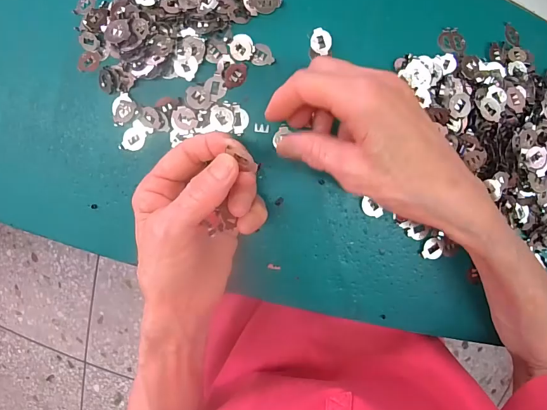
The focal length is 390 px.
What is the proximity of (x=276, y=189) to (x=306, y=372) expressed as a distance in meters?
0.175

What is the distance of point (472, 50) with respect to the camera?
0.267m

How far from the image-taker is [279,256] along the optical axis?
28.9 centimetres

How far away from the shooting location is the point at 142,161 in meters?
0.278

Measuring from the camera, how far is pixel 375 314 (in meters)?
0.298

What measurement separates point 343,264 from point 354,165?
0.345 feet

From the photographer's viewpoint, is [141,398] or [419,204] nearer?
[419,204]

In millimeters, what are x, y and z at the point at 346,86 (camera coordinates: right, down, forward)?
(39, -61, 192)

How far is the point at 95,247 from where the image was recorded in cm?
28.5

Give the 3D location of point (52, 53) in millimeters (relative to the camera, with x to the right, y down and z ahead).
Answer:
(-175, -125, 261)

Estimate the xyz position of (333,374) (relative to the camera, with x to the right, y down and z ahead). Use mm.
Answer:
(57, 150, 322)

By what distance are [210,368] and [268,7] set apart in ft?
1.111

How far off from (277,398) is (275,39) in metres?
0.269

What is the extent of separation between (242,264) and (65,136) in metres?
0.172

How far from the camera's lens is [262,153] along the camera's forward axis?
27.8 centimetres

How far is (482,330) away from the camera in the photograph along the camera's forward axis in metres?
0.301

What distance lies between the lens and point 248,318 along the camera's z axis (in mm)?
389

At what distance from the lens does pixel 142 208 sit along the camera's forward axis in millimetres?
231

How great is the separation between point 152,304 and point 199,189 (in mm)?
79
